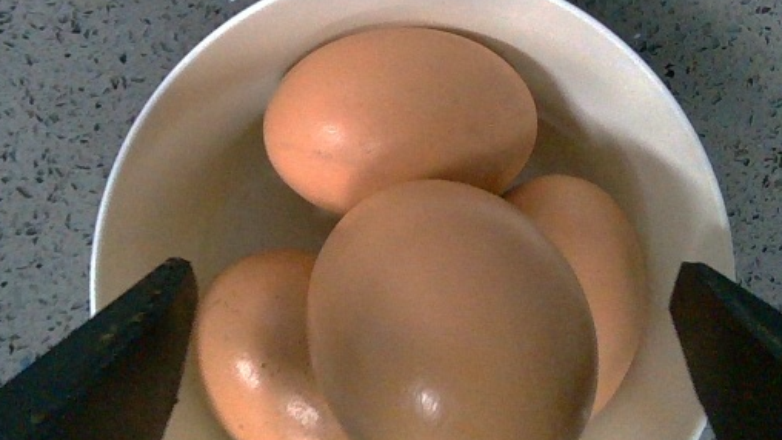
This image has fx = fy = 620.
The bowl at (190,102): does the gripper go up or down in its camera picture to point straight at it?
Direction: up.

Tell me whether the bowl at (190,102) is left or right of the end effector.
Left!

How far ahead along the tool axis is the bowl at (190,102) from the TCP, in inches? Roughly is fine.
1 inch or so.

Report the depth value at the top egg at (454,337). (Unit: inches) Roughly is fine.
3 inches.

